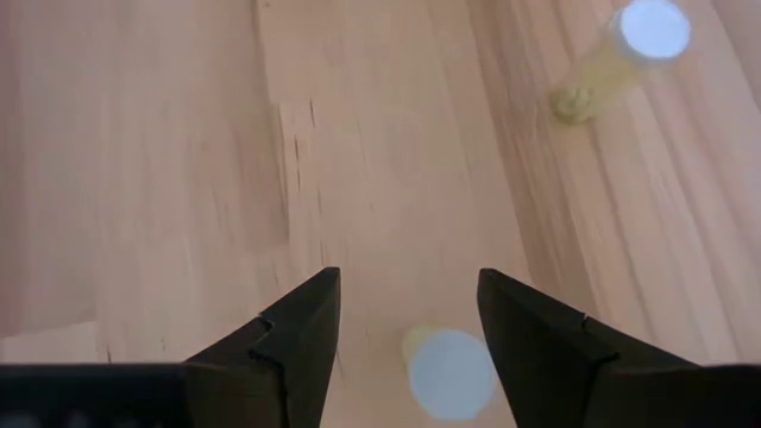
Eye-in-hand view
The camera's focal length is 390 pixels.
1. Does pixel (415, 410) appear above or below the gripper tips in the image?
Pixel (415, 410) appears below the gripper tips in the image.
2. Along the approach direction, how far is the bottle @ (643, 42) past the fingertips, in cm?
About 6.2 cm, forward only.
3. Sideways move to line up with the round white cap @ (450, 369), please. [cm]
Maybe 1.2 cm right.
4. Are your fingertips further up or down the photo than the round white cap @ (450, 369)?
The fingertips are further up in the photo.
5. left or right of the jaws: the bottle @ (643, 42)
Right.
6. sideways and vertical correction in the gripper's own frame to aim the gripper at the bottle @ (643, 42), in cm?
The gripper should go 9.0 cm right and 6.7 cm up.
